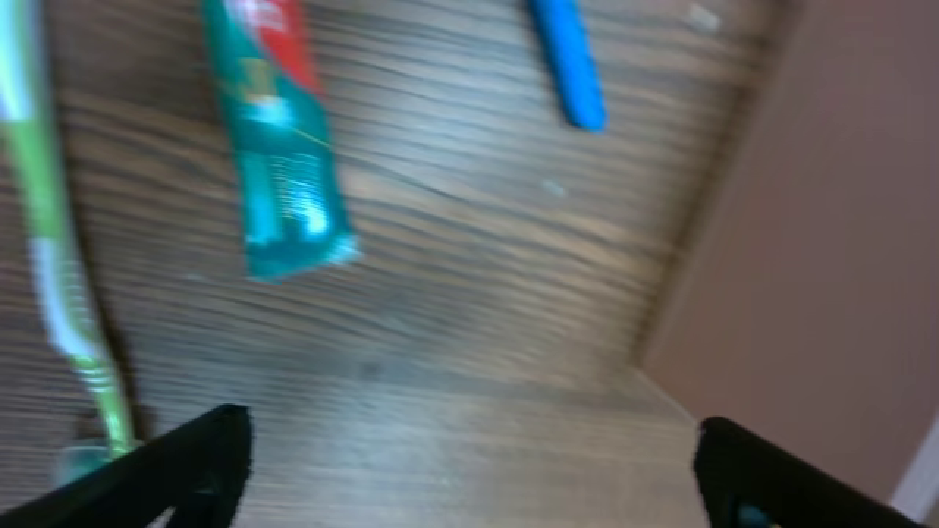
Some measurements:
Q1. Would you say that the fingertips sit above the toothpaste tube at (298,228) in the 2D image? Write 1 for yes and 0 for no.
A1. 0

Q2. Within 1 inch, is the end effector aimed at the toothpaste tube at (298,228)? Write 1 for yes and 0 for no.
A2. 0

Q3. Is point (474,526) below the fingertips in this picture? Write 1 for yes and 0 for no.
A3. 1

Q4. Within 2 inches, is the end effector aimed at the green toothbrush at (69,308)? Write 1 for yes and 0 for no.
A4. 0

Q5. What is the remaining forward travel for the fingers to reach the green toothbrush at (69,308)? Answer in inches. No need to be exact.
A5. about 2 inches

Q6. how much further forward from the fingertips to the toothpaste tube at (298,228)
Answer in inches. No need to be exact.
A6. about 3 inches

